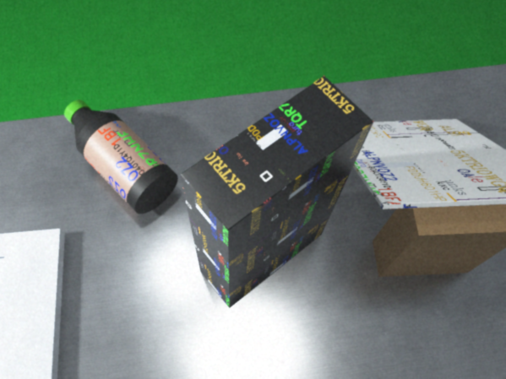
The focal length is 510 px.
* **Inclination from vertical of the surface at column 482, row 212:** 90 deg
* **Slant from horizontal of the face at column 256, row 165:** 0 deg
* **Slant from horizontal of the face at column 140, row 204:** 89 deg
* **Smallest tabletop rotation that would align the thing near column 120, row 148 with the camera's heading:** 49 deg
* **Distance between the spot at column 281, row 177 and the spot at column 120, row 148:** 27.4 centimeters
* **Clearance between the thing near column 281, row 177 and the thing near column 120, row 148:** 9.4 centimeters
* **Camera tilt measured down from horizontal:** 65 deg
